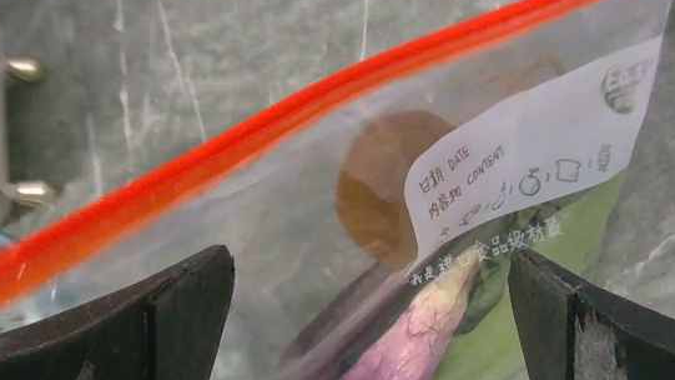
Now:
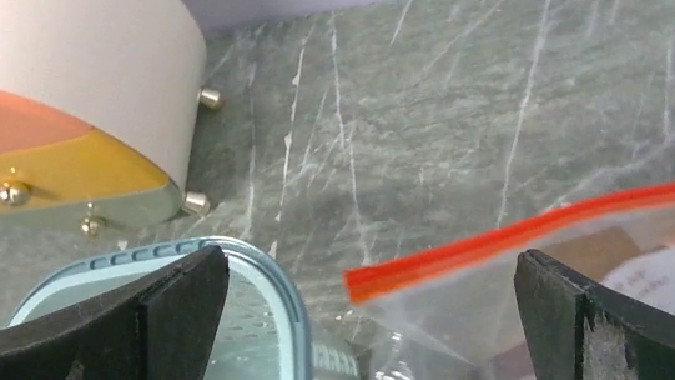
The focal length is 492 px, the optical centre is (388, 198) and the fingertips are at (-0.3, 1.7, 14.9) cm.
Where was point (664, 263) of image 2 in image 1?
[493, 127]
